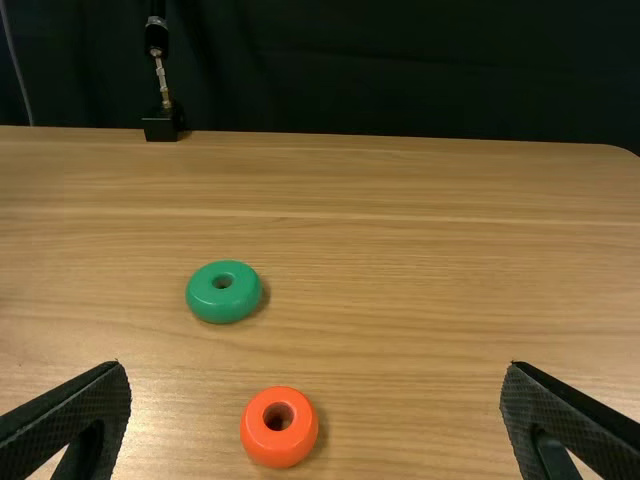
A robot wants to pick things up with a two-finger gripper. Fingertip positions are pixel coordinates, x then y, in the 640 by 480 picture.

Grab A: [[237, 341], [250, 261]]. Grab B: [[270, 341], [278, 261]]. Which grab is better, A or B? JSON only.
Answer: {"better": "A", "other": "misses"}

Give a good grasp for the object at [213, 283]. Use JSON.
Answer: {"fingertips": [[173, 307], [274, 288]]}

